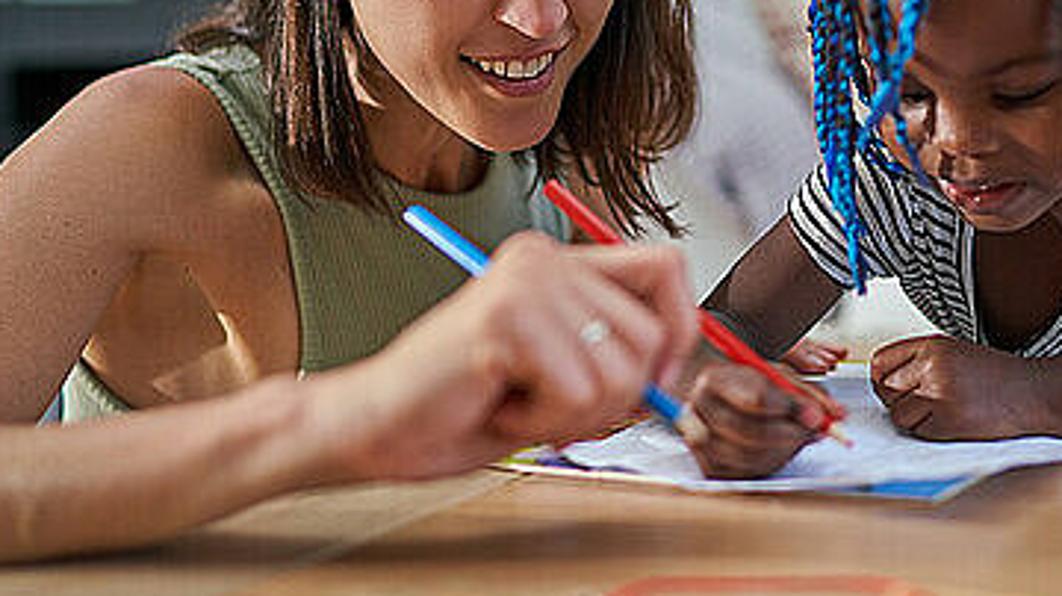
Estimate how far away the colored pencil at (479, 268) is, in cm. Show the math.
Opposite edges: (405, 210), (679, 419)
Physical span parallel to the image plane: about 15.9 cm
Span in the image = sqrt((679 - 405)^2 + (419 - 210)^2) = 345 px
Focal length: about 1840 px
Distance = focal length * physical span / span in the image = 1840 * 15.9 / 345 = 84.8 cm
